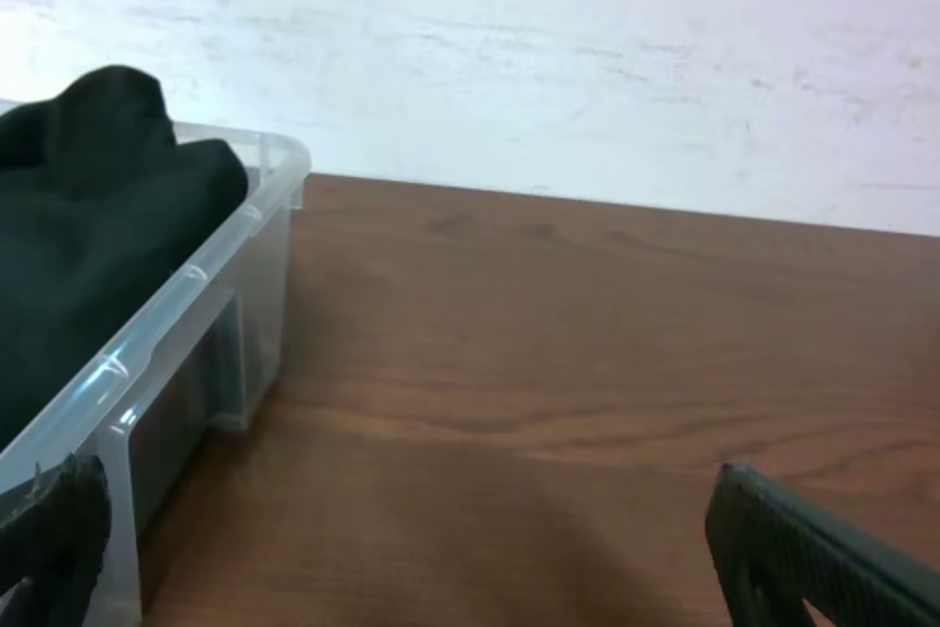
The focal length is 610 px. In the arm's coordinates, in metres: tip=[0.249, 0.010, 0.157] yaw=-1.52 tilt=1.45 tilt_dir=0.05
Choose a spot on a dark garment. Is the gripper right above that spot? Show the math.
Dark garment: pixel (10, 228)
Spot straight below the gripper: below the image
Gap right in the image ≈ -0.142 m
Gap up in the image ≈ 0.128 m
Image right, in the arm's axes = (cos(yaw), sin(yaw)) = (cos(-1.52), sin(-1.52)) = (0.051, -0.999)
Image up, in the arm's axes = (-sin(yaw), cos(yaw)) = (0.999, 0.051)
Move = gap right × image right + gap up × image up = -0.142 × (0.051, -0.999) + 0.128 × (0.999, 0.051) = (0.121, 0.148) m
New position = tip + move = (0.249, 0.010) + (0.121, 0.148) = (0.370, 0.158) m
Length of the move = √(0.121² + 0.148²) = 0.191 m
Lined up (within 0.02 m)? 0.191 ≥ 0.02, so no
